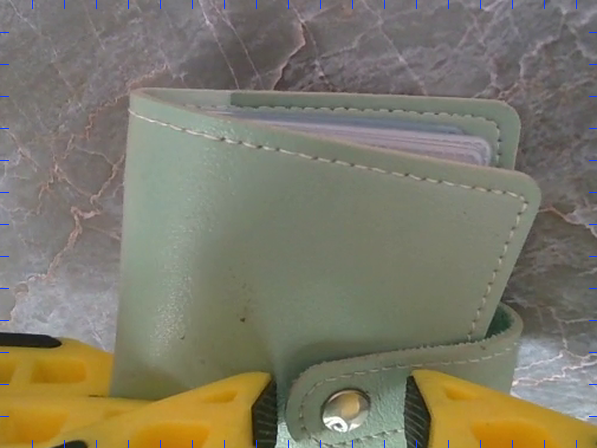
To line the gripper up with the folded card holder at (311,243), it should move 5 mm left and 33 mm up.
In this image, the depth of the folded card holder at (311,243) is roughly 79 mm.
